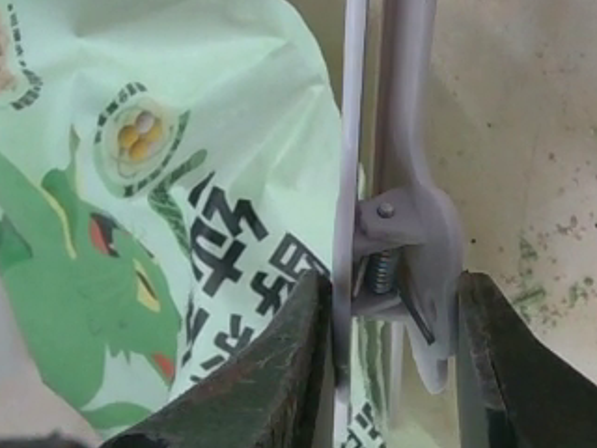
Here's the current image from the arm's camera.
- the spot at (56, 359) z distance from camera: 35.1 cm
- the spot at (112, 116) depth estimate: 25.3 cm
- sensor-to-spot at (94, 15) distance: 24.6 cm
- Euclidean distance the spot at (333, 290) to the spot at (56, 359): 24.1 cm
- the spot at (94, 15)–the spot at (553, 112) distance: 13.7 cm
